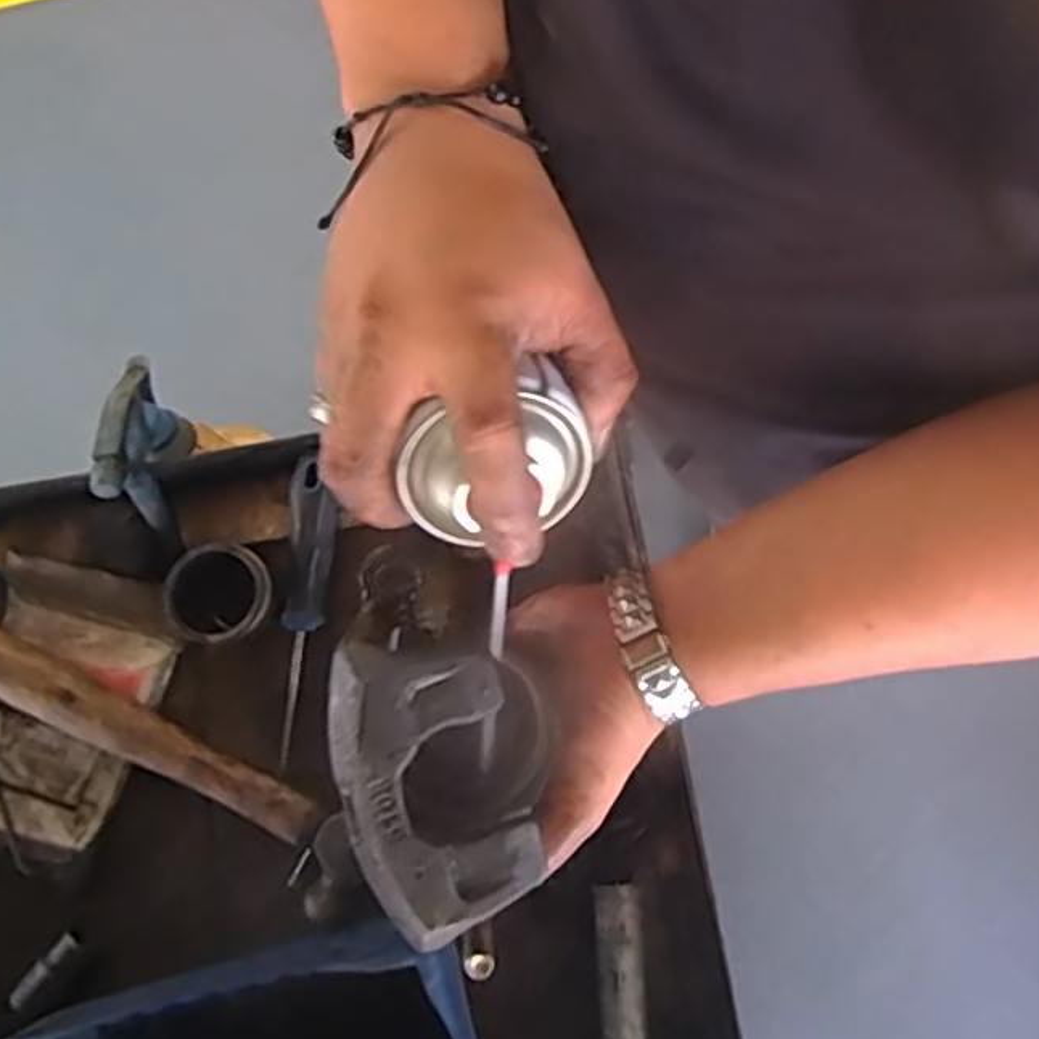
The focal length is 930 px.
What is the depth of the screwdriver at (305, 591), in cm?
49.9
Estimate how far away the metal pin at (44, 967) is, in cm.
46.5
